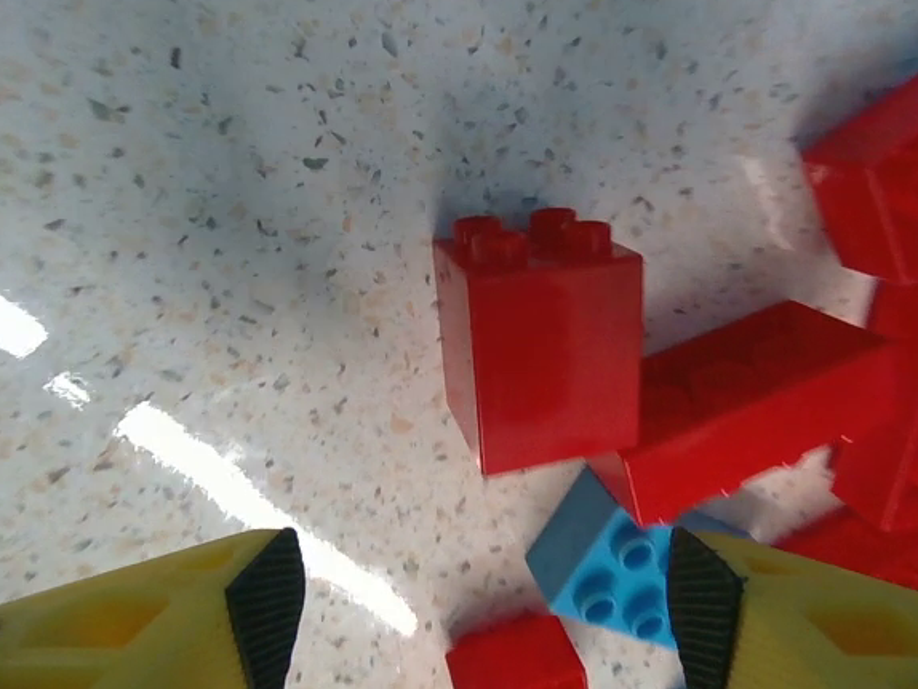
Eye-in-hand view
Suppose the long red lego at (898, 178) gets bumped leftward in the photo. Does that move it toward the centre?
Yes.
Which side of the photo, bottom or top, should a crop start from so that the light blue two-by-four lego at (598, 566) disappears before the long red lego at (898, 178)?
Bottom.
If a caption for this image read 'the light blue two-by-four lego at (598, 566) is on the right, the long red lego at (898, 178) is on the left', would the caption contain an error?
Yes.
If the camera wanted to lean toward the light blue two-by-four lego at (598, 566), which way would it lean, left or right?
Right.
Suppose the photo is turned upside down. Does the long red lego at (898, 178) end up nearer the bottom than the light blue two-by-four lego at (598, 566)?
Yes.
